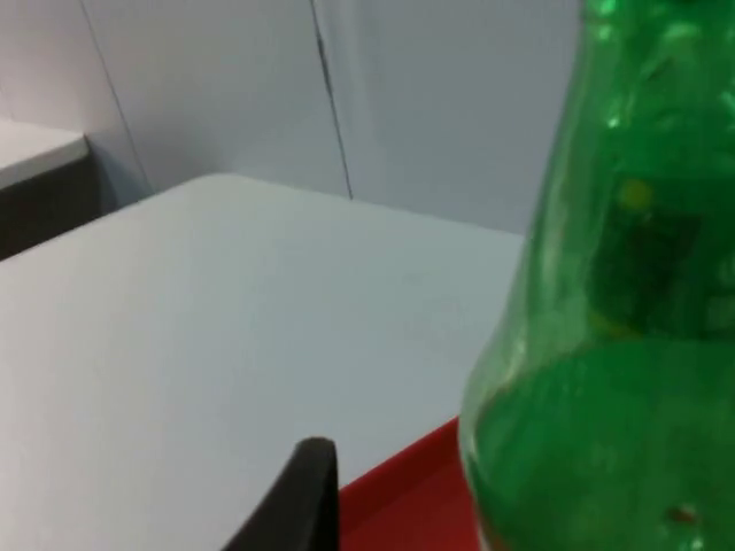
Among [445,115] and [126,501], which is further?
[445,115]

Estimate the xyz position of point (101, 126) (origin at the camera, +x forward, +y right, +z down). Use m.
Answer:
(0.935, -0.350, -0.224)

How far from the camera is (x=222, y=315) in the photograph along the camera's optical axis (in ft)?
1.585

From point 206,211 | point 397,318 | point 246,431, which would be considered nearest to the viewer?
point 246,431

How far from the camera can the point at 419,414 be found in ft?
1.165

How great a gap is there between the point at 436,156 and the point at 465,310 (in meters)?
0.143

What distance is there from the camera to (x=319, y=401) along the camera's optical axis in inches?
14.91

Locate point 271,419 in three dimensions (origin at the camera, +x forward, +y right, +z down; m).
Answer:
(0.372, -0.050, 0.066)

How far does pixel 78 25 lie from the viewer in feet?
2.761

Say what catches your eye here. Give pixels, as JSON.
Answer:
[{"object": "bottle", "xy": [609, 346]}]

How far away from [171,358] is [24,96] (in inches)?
32.66

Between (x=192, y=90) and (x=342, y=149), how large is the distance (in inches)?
8.83

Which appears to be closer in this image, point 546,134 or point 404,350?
point 404,350

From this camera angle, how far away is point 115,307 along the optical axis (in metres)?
0.522

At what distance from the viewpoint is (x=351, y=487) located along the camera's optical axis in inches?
11.62

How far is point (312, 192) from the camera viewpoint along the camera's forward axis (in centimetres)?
65.8

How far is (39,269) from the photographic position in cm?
61.0

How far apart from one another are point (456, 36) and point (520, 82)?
55 mm
